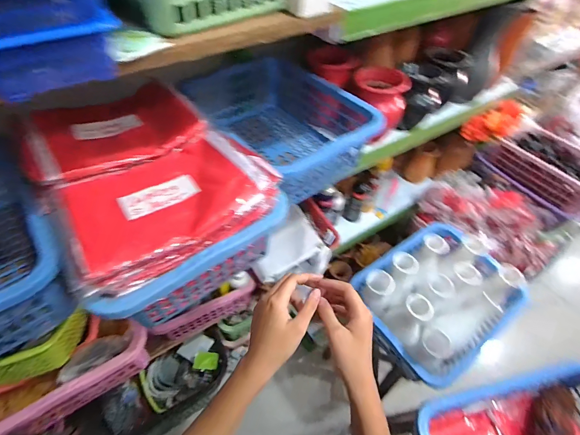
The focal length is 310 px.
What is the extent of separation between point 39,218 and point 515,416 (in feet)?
3.14

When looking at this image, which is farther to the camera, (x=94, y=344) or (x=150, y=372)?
(x=150, y=372)

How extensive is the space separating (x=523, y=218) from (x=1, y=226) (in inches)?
58.92

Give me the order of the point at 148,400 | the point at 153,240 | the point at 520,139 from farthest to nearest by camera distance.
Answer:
1. the point at 520,139
2. the point at 148,400
3. the point at 153,240

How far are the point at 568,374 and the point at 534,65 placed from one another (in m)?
1.07

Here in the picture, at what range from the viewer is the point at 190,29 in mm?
396

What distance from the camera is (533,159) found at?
3.802 feet

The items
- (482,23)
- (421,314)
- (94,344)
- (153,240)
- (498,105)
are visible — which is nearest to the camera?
(153,240)

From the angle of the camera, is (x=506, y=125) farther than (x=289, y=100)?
Yes

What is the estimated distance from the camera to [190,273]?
1.421 ft

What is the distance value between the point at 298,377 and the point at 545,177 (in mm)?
1282

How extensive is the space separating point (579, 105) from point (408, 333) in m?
1.61

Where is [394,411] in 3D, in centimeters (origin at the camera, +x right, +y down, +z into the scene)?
(35.9, 66.6, 107.6)

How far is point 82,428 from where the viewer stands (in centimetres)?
97.2

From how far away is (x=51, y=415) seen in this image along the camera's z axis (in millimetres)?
615

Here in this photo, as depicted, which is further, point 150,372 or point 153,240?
point 150,372

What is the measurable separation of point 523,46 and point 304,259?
1.11m

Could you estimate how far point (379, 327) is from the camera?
774 millimetres

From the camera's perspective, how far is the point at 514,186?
1173 millimetres

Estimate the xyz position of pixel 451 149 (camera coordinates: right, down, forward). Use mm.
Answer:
(626, -264, 1222)

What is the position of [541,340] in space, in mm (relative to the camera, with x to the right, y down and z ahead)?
(1415, 694, 1773)

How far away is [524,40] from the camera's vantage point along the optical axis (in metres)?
1.11

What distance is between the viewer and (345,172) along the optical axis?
76.0 cm
